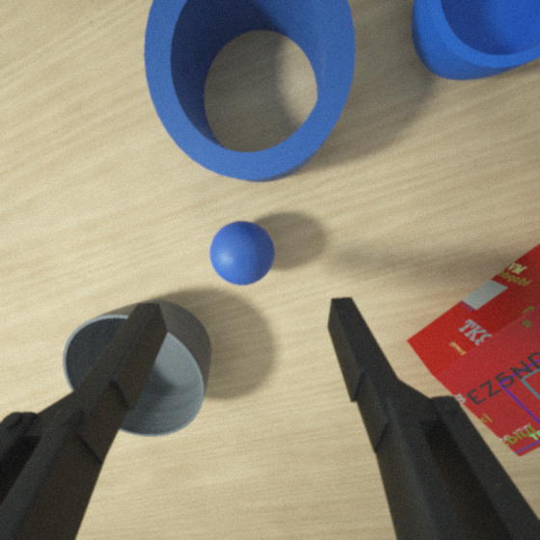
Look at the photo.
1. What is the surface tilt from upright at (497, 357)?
about 90°
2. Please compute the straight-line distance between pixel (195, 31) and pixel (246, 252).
about 4.7 in
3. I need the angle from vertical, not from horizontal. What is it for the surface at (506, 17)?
about 90°
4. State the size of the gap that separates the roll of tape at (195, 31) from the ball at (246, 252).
about 1.0 in
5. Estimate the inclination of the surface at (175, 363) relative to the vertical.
about 90°
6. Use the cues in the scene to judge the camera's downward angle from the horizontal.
about 72°
